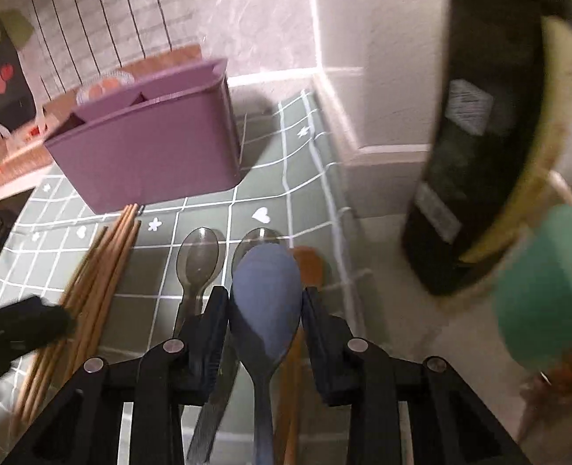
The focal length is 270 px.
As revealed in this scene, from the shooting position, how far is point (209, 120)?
0.629 ft

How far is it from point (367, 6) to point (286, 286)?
15.4 centimetres

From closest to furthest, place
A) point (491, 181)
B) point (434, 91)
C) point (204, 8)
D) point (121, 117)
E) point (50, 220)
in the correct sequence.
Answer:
point (491, 181) < point (434, 91) < point (121, 117) < point (204, 8) < point (50, 220)

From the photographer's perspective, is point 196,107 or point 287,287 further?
point 196,107

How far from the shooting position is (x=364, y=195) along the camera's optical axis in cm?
19.6

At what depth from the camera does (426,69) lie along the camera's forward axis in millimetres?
132

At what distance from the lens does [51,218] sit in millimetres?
258

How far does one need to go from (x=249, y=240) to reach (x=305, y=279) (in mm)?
58

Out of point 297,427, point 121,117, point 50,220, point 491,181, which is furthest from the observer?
point 50,220

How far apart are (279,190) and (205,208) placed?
68mm

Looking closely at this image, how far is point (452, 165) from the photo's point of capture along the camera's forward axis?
0.372 ft

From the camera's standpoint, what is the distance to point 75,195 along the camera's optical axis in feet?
0.935

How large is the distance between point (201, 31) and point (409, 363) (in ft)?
1.219

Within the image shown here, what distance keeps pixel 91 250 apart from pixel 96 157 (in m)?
0.089

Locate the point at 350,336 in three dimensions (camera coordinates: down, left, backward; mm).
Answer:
(36, -23, -89)

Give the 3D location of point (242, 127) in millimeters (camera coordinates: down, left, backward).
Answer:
(-130, 52, -316)

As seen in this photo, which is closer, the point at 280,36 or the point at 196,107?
the point at 196,107

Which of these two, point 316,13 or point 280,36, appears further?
point 280,36

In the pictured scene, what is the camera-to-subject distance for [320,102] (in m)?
0.266

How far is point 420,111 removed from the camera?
0.156 metres

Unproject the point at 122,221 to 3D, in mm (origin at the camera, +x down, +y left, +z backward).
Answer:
(-10, 156, -228)

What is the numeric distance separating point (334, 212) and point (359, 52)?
113mm

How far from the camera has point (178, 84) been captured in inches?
8.81
